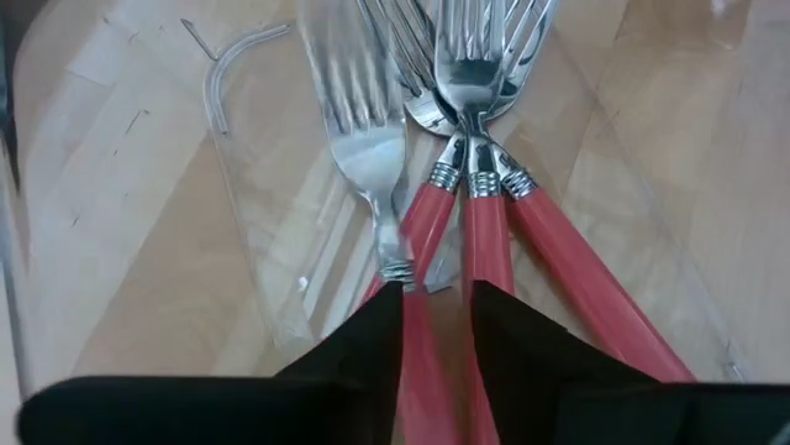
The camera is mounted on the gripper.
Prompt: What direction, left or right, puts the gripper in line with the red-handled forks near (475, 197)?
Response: right

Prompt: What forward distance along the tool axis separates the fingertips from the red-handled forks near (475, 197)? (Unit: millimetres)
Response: roughly 32 millimetres

